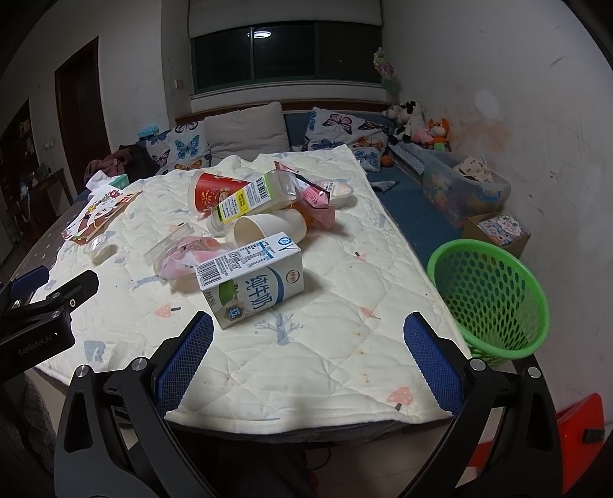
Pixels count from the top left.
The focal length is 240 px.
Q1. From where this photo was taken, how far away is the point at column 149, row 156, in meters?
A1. 1.511 m

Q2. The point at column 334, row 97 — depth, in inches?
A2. 81.9 in

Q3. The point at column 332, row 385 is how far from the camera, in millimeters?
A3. 189 mm

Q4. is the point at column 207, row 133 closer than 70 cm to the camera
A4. no

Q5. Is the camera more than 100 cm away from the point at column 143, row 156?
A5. yes

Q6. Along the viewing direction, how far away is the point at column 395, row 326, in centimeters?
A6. 23.7 cm

